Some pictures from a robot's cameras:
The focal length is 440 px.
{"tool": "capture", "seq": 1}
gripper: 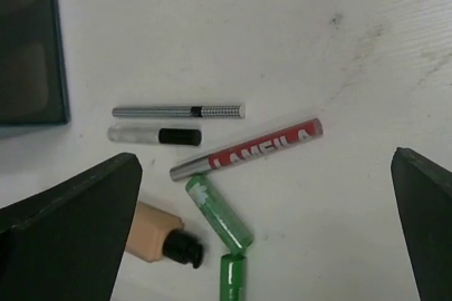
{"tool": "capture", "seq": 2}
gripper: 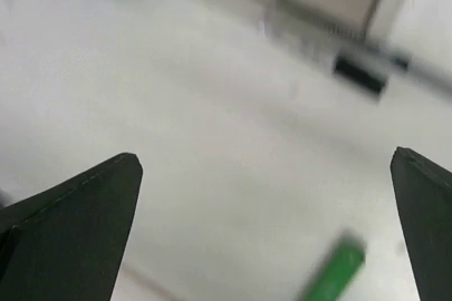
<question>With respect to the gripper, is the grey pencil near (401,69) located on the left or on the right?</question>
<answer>right</answer>
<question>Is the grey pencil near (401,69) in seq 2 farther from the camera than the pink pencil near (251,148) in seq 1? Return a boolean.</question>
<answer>false</answer>
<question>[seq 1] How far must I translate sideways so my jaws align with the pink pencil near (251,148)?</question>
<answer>left by 16 mm</answer>
